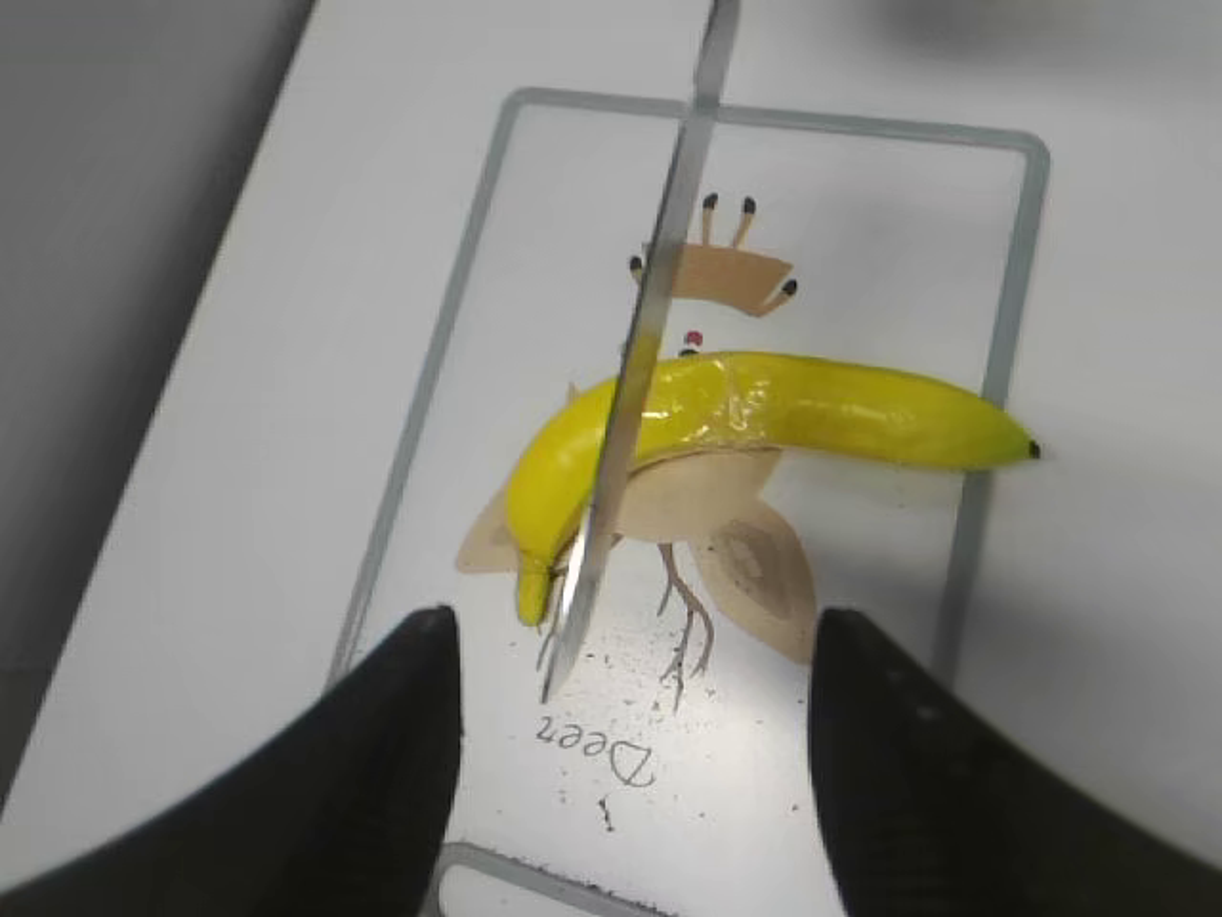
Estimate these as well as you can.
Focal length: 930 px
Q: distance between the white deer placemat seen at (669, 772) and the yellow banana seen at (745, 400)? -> Around 134 mm.
